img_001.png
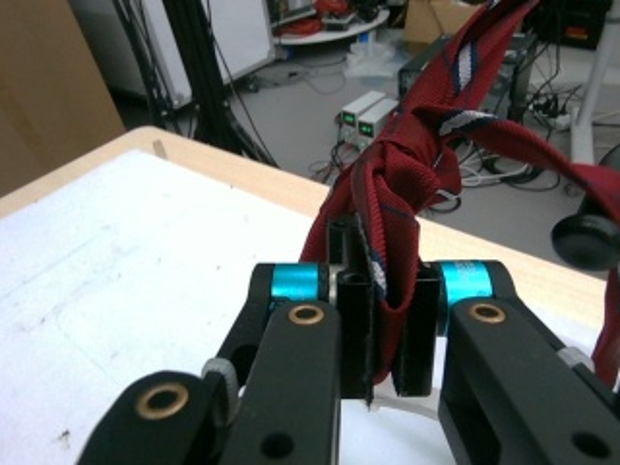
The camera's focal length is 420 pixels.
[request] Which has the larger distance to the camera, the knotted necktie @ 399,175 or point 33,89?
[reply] point 33,89
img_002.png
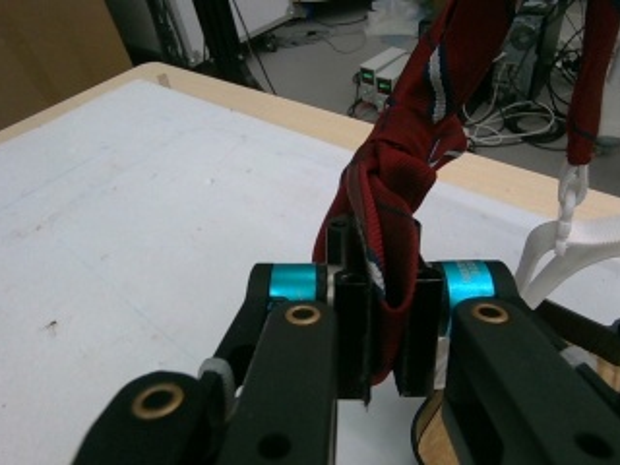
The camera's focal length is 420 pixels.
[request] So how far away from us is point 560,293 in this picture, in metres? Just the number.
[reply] 0.23
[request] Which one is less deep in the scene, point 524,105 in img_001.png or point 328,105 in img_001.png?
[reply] point 524,105 in img_001.png
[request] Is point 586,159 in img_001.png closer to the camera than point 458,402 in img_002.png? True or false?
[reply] False
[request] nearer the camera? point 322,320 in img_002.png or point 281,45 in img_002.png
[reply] point 322,320 in img_002.png
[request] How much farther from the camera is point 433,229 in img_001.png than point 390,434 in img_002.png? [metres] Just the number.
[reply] 0.20
